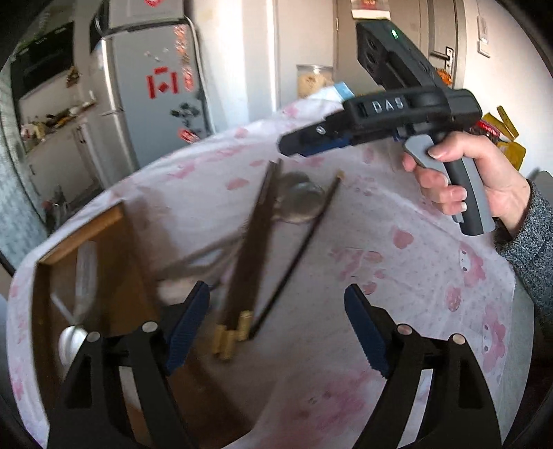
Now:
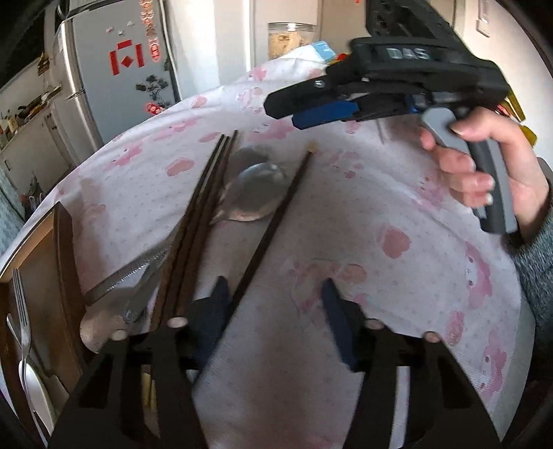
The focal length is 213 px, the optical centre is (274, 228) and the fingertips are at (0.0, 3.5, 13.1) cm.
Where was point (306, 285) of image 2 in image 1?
[341, 262]
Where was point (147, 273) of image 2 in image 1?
[221, 255]
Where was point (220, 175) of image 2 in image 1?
[272, 191]
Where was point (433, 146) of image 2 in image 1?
[414, 168]
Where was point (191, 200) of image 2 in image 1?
[253, 207]
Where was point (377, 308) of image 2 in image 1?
[391, 278]
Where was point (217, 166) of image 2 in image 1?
[270, 184]
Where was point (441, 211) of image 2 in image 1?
[440, 219]
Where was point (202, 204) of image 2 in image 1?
[262, 210]
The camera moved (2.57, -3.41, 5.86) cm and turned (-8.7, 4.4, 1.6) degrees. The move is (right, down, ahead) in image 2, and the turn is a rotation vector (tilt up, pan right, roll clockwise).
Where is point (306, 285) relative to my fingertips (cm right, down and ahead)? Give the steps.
Match in image 1: (341, 262)
Lens distortion: small
Corrected for the turn = (341, 262) rotated by (8.7, -4.4, -1.6) degrees = (323, 227)
Parallax in y = 227 - 285 = -58 px
Pixels from centre = 227 - 228 = -1 px
Depth = (focal length * move down - pixels from centre * move ahead) / parallax = (213 * (-3.41) - (-1) * 5.86) / (-58) = (-726.33 - (-5.86)) / (-58) = -720.47 / (-58) = 12.4 cm
Right of the camera = (x - centre x) * depth / focal length = (306 - 274) * 12.4 / 213 = 1.9 cm
Down from the camera = (y - centre y) * depth / focal length = (285 - 228) * 12.4 / 213 = 3.3 cm
From the fingertips = (right, down, depth) - fingertips = (1.9, 3.3, 12.4) - (0.0, 3.5, 13.1) = (1.9, -0.2, -0.7) cm
Would closing now pinch that exact spot? yes
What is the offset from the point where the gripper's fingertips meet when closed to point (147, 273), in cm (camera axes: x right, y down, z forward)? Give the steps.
Match in image 1: (221, 255)
Lens distortion: too large to triangulate
Depth ~ 12.8 cm
Right of the camera ~ -9.0 cm
Down from the camera ~ 3.1 cm
From the fingertips = (right, down, depth) - fingertips = (-9.0, 3.1, 12.8) - (0.0, 3.5, 13.1) = (-9.0, -0.4, -0.3) cm
Would closing now pinch that exact spot? no
